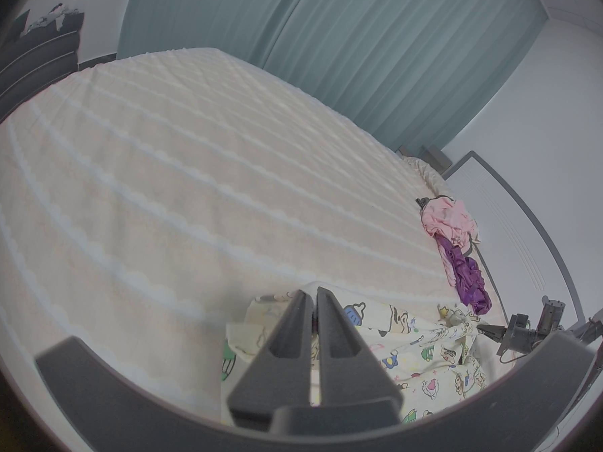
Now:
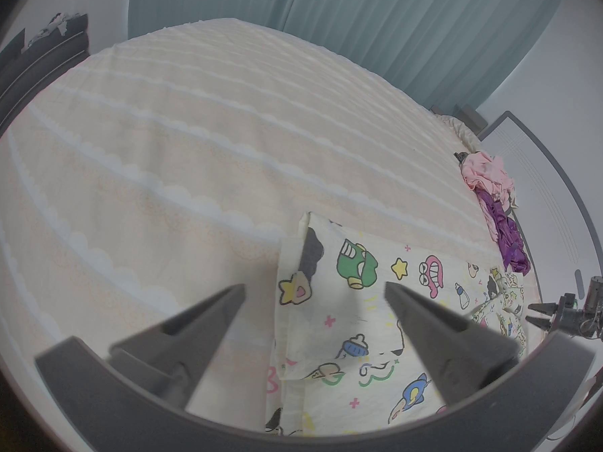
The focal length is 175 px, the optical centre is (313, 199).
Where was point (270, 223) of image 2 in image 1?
[220, 310]
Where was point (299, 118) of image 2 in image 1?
[256, 188]
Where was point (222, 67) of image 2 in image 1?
[189, 120]
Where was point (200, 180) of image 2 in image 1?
[158, 266]
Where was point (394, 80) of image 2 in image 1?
[365, 122]
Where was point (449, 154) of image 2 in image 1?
[410, 201]
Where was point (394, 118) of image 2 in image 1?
[357, 172]
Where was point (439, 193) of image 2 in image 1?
[394, 251]
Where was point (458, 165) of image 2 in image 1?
[418, 212]
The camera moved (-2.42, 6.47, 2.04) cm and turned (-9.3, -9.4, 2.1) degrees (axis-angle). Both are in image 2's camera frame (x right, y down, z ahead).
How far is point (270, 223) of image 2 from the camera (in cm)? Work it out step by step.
Match in image 1: (220, 310)
Lens distortion: too large to triangulate
Estimated depth: about 14.7 cm
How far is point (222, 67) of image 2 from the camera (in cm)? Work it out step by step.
Match in image 1: (189, 120)
Lens distortion: too large to triangulate
Estimated depth: about 26.6 cm
